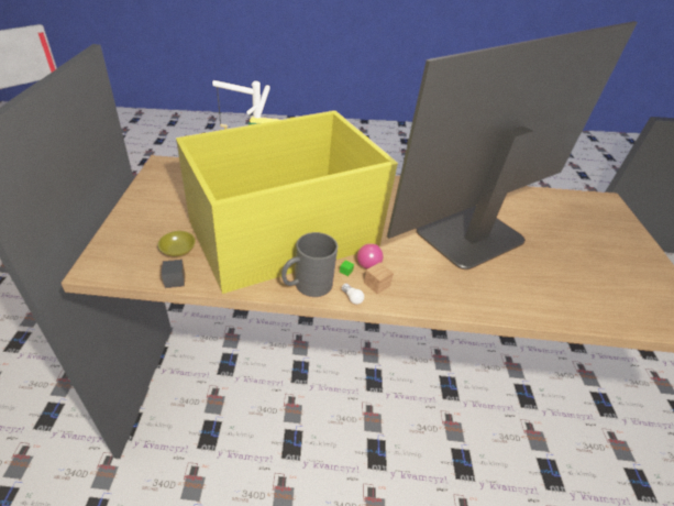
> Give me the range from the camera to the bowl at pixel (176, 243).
958 millimeters
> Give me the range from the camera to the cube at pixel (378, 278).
888 millimeters
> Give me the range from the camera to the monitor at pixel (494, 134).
874 millimeters
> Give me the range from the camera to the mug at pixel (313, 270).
834 millimeters
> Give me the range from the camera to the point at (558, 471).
1552 millimeters
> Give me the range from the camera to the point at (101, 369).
1204 millimeters
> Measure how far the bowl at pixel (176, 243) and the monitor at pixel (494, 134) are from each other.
701 millimeters
